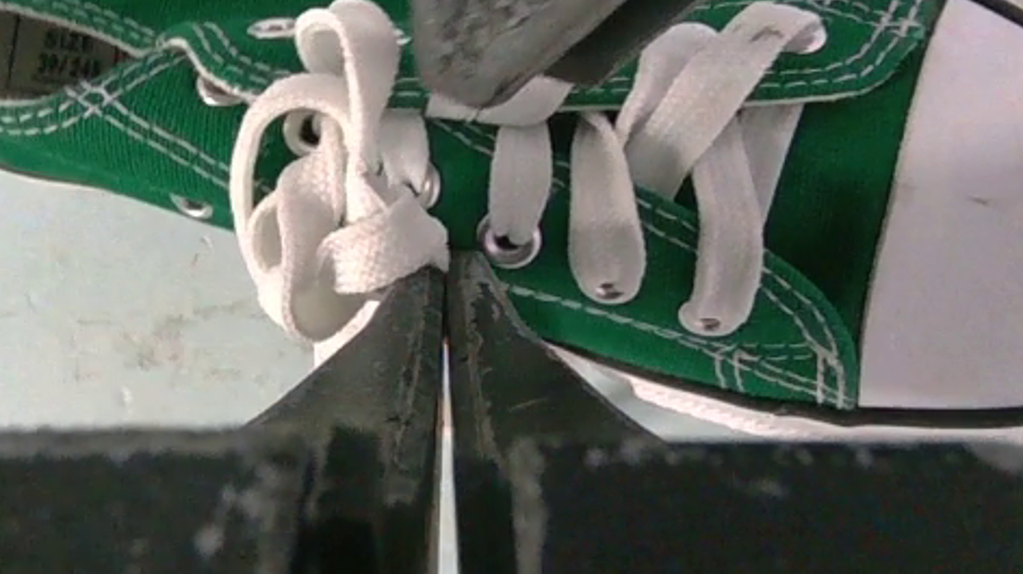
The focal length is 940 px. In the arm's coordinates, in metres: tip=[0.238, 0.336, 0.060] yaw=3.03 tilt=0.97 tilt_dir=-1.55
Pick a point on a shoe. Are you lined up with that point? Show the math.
Shoe: at (857, 224)
Spot straight below the gripper: (492, 260)
Gap right in the image: about 0.065 m
Gap up in the image: about 0.007 m
Image right, in the arm's axes = (cos(yaw), sin(yaw)) = (cos(3.03), sin(3.03)) = (-0.994, 0.111)
Image up, in the arm's axes = (-sin(yaw), cos(yaw)) = (-0.111, -0.994)
Move = gap right * image right + gap up * image up = 0.065 * (-0.994, 0.111) + 0.007 * (-0.111, -0.994) = (-0.065, 0.000) m
Goal = tip + move = (0.238, 0.336) + (-0.065, 0.000) = (0.173, 0.336) m
Length of the move = sqrt((-0.065)^2 + 0.000^2) = 0.065 m
Lined up (within 0.02 m)? 0.065 >= 0.02, so no
